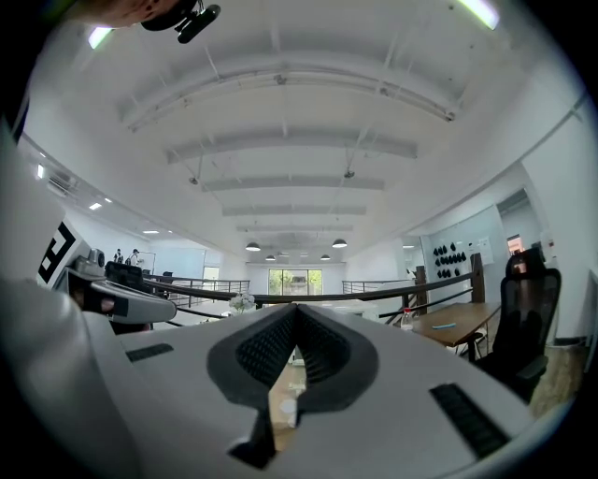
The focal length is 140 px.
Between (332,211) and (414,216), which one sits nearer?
(414,216)

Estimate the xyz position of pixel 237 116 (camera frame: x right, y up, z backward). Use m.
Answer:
(-1.067, 2.054, -1.865)

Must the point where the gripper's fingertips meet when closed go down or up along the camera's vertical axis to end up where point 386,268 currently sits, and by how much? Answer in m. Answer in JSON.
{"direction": "down", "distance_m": 1.010}

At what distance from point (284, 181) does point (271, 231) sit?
9.624 ft

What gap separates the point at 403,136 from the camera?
6.669 ft

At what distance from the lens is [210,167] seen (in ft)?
9.84

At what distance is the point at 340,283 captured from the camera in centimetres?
657.4

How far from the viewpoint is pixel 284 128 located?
2.13 meters

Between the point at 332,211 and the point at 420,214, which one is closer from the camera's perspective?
the point at 420,214

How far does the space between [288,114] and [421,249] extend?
5325 mm

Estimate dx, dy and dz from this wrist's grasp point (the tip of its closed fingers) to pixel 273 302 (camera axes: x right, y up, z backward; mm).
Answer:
(-223, -521, -1032)

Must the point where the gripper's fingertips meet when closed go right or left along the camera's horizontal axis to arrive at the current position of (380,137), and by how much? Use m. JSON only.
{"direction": "right", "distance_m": 1.589}

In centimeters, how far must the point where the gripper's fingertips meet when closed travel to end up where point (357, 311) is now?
61.2

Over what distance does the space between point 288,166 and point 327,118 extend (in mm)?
1504

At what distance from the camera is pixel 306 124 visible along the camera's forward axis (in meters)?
2.13

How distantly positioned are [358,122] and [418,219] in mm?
2335

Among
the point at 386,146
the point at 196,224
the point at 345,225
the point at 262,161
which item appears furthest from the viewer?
the point at 345,225

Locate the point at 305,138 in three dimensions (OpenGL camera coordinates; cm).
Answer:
(9.6, 182.3, -233.3)

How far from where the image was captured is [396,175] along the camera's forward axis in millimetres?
3202

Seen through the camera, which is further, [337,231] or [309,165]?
[337,231]

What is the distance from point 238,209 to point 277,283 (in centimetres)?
396.9

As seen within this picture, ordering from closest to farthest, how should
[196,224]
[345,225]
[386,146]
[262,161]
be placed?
[386,146], [262,161], [196,224], [345,225]

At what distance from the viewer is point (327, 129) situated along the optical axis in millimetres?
2203

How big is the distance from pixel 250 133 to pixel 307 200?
281.7 centimetres

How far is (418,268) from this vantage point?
258.3cm

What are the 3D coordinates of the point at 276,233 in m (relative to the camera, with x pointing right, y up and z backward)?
(-1.118, 0.130, -6.523)

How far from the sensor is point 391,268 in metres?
3.85
